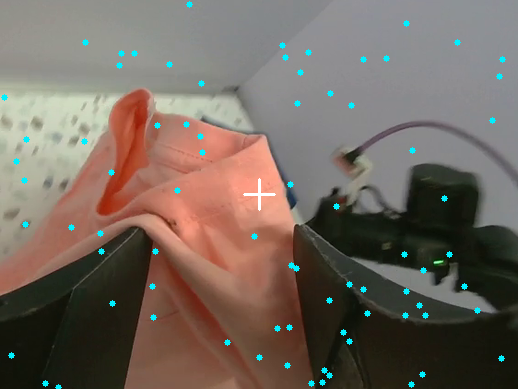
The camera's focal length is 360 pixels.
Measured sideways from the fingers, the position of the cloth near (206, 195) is 0.5 cm to the left.
